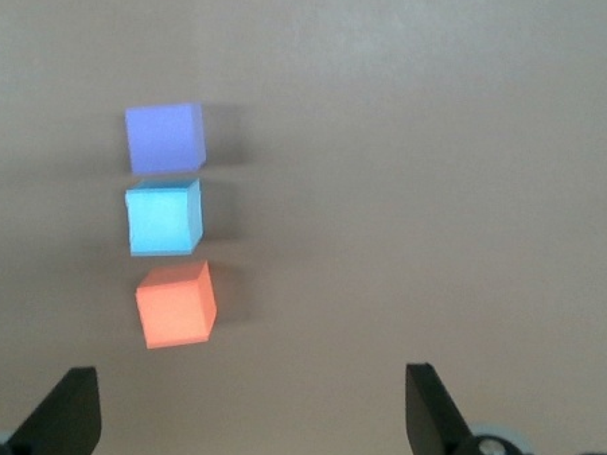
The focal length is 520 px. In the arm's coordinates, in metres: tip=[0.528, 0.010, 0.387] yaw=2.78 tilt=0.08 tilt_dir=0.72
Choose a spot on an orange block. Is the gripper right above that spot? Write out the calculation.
Orange block: pixel (174, 295)
Spot straight below the gripper: (286, 173)
Gap right in the image ≈ -0.110 m
Gap up in the image ≈ -0.112 m
Image right, in the arm's axes = (cos(yaw), sin(yaw)) = (cos(2.78), sin(2.78)) = (-0.935, 0.354)
Image up, in the arm's axes = (-sin(yaw), cos(yaw)) = (-0.354, -0.935)
Move = gap right * image right + gap up * image up = -0.110 * (-0.935, 0.354) + (-0.112) * (-0.354, -0.935) = (0.142, 0.066) m
New position = tip + move = (0.528, 0.010) + (0.142, 0.066) = (0.670, 0.076) m
Distance to move = sqrt(0.142^2 + 0.066^2) = 0.157 m
Lined up (within 0.02 m)? 0.157 >= 0.02, so no
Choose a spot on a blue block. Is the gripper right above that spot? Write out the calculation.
Blue block: pixel (166, 218)
Spot straight below the gripper: (286, 173)
Gap right in the image ≈ -0.113 m
Gap up in the image ≈ -0.033 m
Image right, in the arm's axes = (cos(yaw), sin(yaw)) = (cos(2.78), sin(2.78)) = (-0.935, 0.354)
Image up, in the arm's axes = (-sin(yaw), cos(yaw)) = (-0.354, -0.935)
Move = gap right * image right + gap up * image up = -0.113 * (-0.935, 0.354) + (-0.033) * (-0.354, -0.935) = (0.117, -0.009) m
New position = tip + move = (0.528, 0.010) + (0.117, -0.009) = (0.645, 0.001) m
Distance to move = sqrt(0.117^2 + (-0.009)^2) = 0.117 m
Lined up (within 0.02 m)? 0.117 >= 0.02, so no
